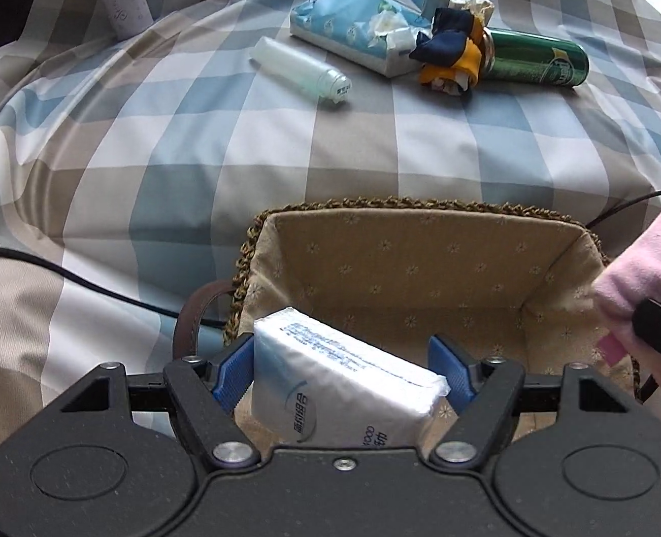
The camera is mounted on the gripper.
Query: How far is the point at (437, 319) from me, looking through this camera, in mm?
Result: Roughly 281 millimeters.
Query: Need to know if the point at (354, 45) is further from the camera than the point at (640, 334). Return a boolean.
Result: True
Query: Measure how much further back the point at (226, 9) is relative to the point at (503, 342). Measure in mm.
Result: Approximately 123 millimeters.
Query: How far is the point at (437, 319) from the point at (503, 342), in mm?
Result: Around 58 millimeters.
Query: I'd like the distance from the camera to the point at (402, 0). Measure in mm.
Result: Looks like 401 millimeters.
